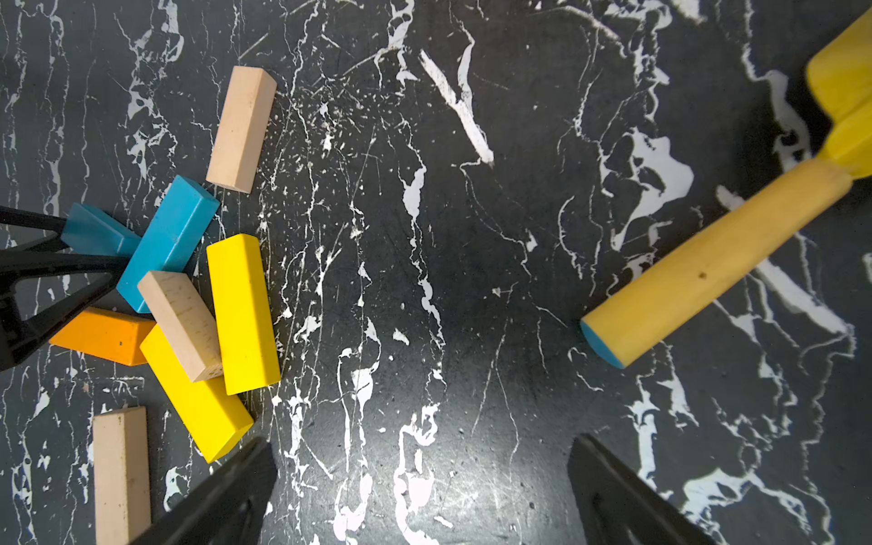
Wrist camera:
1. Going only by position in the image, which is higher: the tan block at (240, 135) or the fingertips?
The tan block at (240, 135).
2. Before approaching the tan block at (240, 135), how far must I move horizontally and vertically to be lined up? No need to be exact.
12 centimetres to the left and 8 centimetres up.
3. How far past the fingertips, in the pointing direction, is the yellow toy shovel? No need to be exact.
~5 centimetres.
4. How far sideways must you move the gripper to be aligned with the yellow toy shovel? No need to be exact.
11 centimetres to the right.
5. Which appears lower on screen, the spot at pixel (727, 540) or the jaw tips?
The spot at pixel (727, 540).
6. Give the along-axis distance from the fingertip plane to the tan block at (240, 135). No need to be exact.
~16 centimetres.
